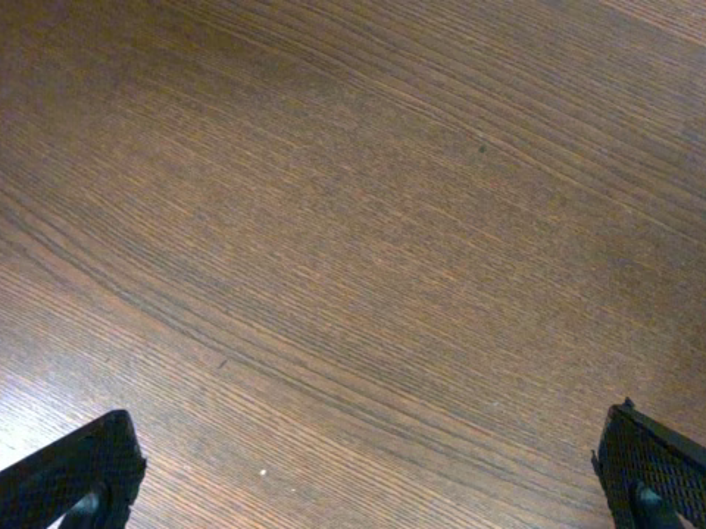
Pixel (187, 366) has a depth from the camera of 25.7 cm.
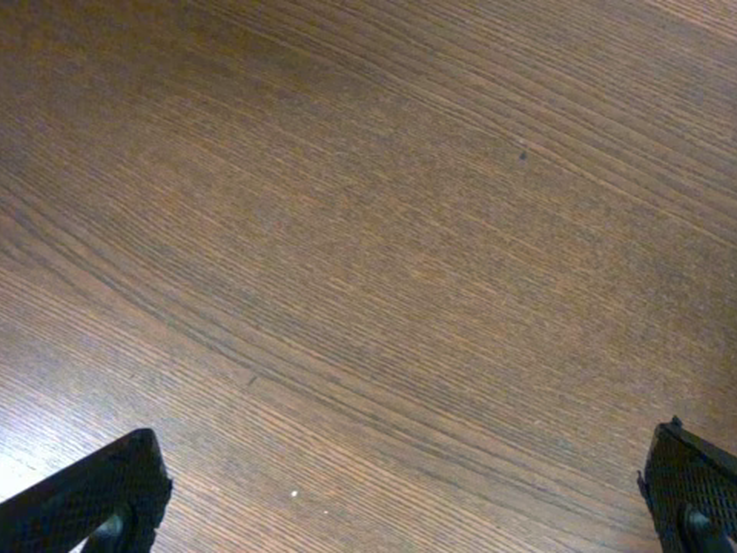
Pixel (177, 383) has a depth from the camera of 26.2 cm.
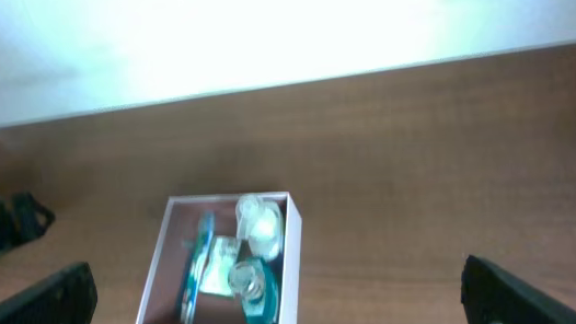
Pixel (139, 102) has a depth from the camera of 83.2 cm.
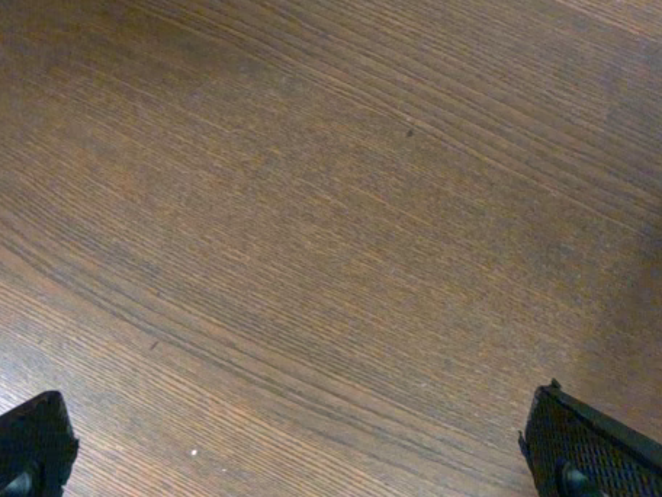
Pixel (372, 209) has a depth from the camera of 25.9 cm.
